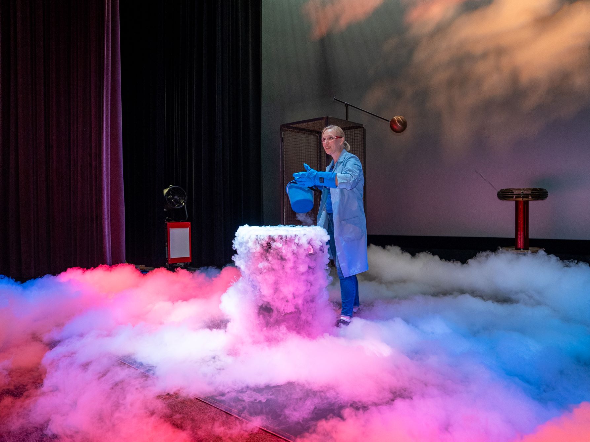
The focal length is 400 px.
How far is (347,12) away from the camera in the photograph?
5742 millimetres

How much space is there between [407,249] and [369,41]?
297 centimetres

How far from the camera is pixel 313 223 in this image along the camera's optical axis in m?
5.10

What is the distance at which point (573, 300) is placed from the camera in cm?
275

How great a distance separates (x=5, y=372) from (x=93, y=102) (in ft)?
10.7

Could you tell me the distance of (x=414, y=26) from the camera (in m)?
5.18

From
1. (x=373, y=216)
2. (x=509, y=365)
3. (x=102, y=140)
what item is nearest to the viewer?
(x=509, y=365)

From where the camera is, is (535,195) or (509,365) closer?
(509,365)

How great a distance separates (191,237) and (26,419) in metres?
3.56

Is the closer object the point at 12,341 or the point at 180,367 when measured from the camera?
the point at 180,367

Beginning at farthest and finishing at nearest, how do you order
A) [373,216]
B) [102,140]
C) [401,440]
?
[373,216] → [102,140] → [401,440]

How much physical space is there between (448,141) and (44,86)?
14.7 feet

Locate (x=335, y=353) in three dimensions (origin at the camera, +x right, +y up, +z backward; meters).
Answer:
(0.19, -0.63, -1.90)

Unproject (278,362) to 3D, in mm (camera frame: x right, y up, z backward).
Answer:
(-75, -643, -1843)

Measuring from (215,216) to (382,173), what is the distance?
2.41 meters

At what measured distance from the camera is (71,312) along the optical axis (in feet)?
9.07

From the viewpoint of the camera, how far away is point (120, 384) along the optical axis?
1663 millimetres

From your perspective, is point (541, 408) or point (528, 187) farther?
point (528, 187)

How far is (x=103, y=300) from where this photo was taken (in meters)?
3.01

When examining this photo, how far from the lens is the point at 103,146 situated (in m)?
4.38

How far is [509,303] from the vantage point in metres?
2.98

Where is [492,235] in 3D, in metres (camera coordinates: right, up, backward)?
(2.39, -0.17, -4.83)

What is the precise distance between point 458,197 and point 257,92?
2857 mm
